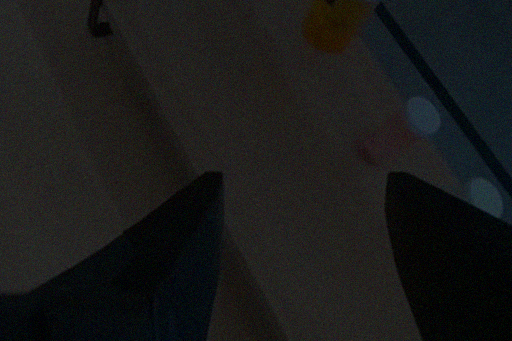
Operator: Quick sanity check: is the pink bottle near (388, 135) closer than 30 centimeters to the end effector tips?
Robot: yes
